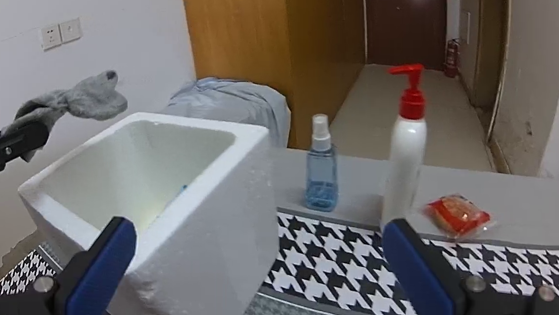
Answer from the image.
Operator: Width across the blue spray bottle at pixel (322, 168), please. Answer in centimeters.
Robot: 3.8
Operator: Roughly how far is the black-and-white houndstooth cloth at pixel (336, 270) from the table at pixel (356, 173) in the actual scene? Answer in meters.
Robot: 0.187
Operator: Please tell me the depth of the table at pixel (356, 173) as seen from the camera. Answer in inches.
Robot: 17.5
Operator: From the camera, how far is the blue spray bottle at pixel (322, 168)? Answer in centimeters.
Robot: 35.9
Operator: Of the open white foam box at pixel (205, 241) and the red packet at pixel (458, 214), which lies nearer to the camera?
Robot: open white foam box
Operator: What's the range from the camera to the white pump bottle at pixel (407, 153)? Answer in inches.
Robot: 10.6
